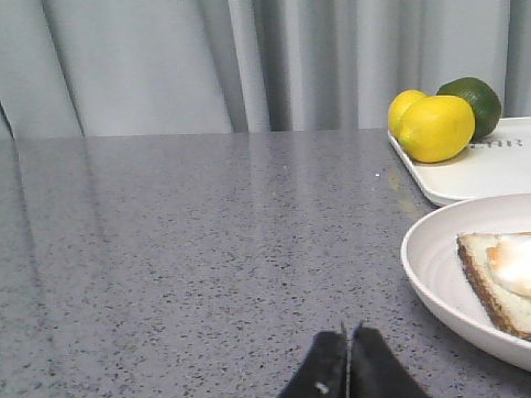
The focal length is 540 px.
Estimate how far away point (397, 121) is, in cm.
56.6
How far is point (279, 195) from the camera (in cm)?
46.3
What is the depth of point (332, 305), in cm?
29.1
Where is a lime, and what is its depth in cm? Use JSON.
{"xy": [469, 88], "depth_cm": 57.9}
